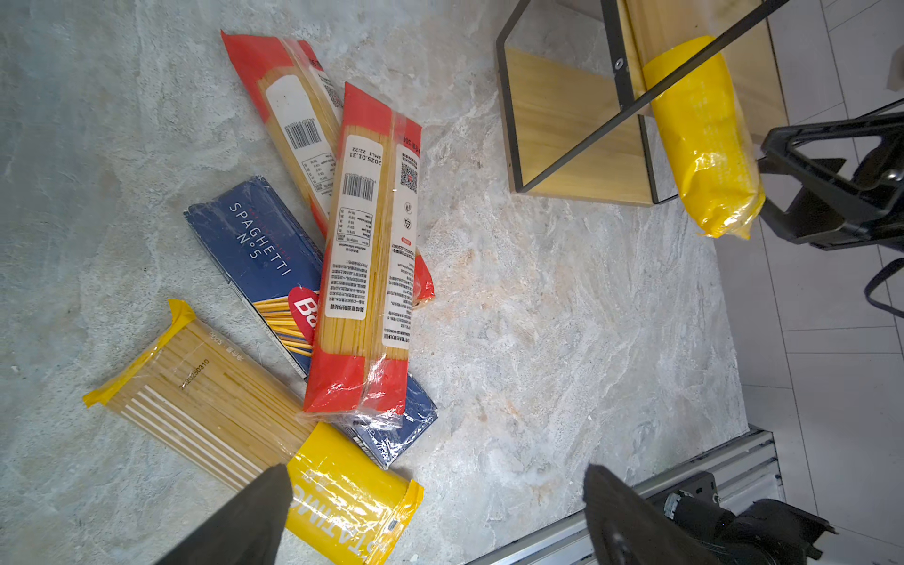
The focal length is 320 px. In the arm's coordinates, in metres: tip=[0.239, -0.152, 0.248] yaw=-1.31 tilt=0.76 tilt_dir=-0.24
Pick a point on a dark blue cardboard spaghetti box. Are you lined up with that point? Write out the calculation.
Dark blue cardboard spaghetti box: pixel (268, 257)
Going straight down, the gripper lands at: (348, 398)
Gap right in the picture ≈ -0.068 m
Gap up in the picture ≈ 0.110 m
Picture right, in the arm's axes = (cos(yaw), sin(yaw)) = (cos(-1.31), sin(-1.31)) = (0.258, -0.966)
Picture up, in the arm's axes = (-sin(yaw), cos(yaw)) = (0.966, 0.258)
Move = gap right × picture right + gap up × picture up = -0.068 × (0.258, -0.966) + 0.110 × (0.966, 0.258) = (0.089, 0.094) m
New position = tip + move = (0.239, -0.152) + (0.089, 0.094) = (0.328, -0.058) m
Length of the move = √(0.089² + 0.094²) = 0.129 m
Lined up (within 0.02 m)? 0.129 ≥ 0.02, so no
